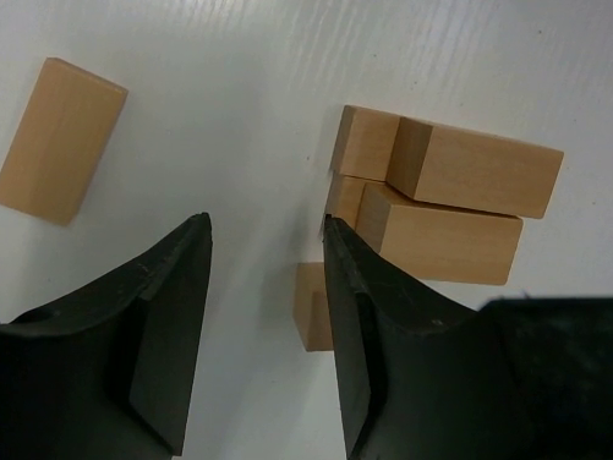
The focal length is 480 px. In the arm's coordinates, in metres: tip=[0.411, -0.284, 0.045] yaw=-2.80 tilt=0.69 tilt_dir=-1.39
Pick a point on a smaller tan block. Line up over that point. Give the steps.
Smaller tan block: pixel (438, 242)
Going straight down, the gripper lands at: (257, 201)
Error right in the image ≈ 0.057 m
Error up in the image ≈ -0.007 m
Image right, in the arm's axes = (cos(yaw), sin(yaw)) = (cos(-2.80), sin(-2.80)) = (-0.942, -0.335)
Image up, in the arm's axes = (-sin(yaw), cos(yaw)) = (0.335, -0.942)
Move = error right * image right + error up * image up = 0.057 * (-0.942, -0.335) + (-0.007) * (0.335, -0.942) = (-0.056, -0.013) m
Target = tip + move = (0.411, -0.284) + (-0.056, -0.013) = (0.355, -0.297) m
Distance to move = sqrt((-0.056)^2 + (-0.013)^2) = 0.057 m
Already lined up (within 0.02 m)? 0.057 >= 0.02, so no
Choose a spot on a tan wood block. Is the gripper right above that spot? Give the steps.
Tan wood block: pixel (311, 308)
Going straight down, the gripper lands at: (257, 201)
Error right in the image ≈ 0.016 m
Error up in the image ≈ -0.034 m
Image right, in the arm's axes = (cos(yaw), sin(yaw)) = (cos(-2.80), sin(-2.80)) = (-0.942, -0.335)
Image up, in the arm's axes = (-sin(yaw), cos(yaw)) = (0.335, -0.942)
Move = error right * image right + error up * image up = 0.016 * (-0.942, -0.335) + (-0.034) * (0.335, -0.942) = (-0.026, 0.027) m
Target = tip + move = (0.411, -0.284) + (-0.026, 0.027) = (0.385, -0.257) m
Distance to move = sqrt((-0.026)^2 + 0.027^2) = 0.037 m
Lined up (within 0.02 m)? 0.037 >= 0.02, so no
